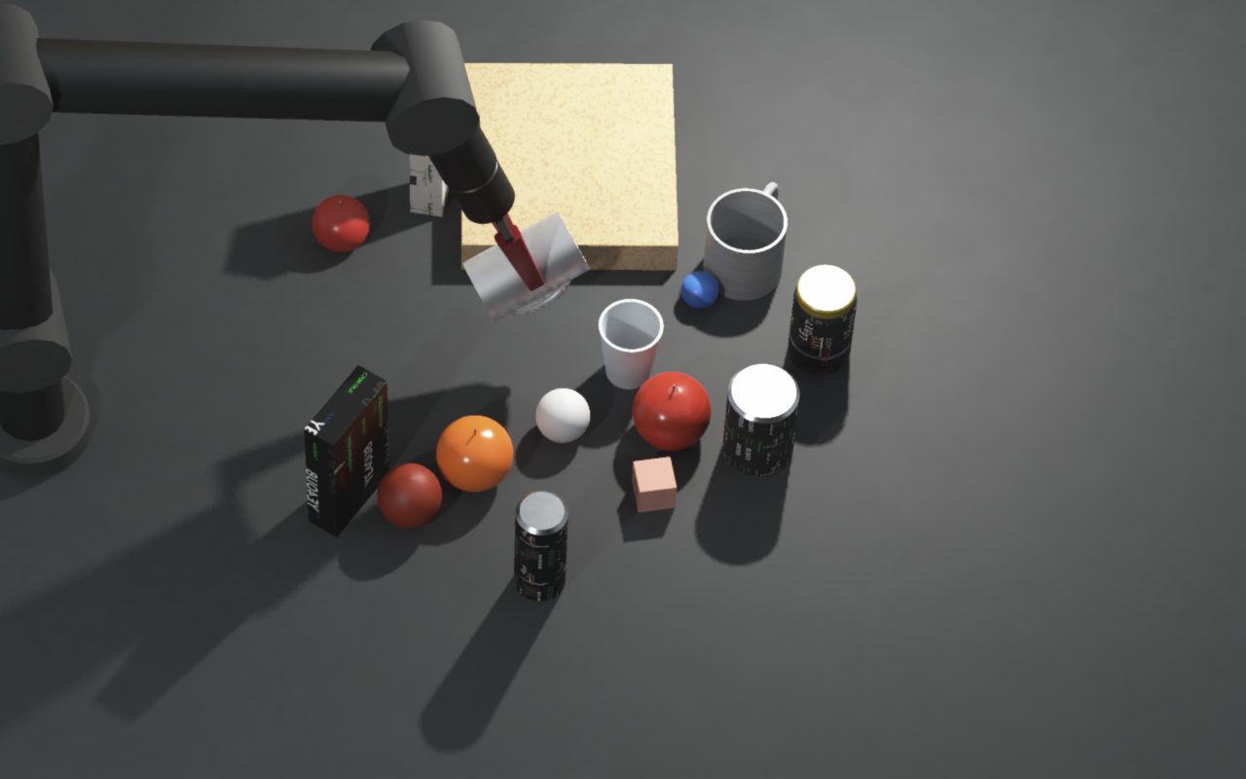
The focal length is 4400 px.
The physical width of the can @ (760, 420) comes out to 0.07 meters.
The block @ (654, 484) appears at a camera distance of 4.53 meters.
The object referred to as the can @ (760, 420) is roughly 0.12 meters long.
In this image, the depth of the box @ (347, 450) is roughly 4.43 meters.
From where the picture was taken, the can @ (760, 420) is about 4.50 meters away.
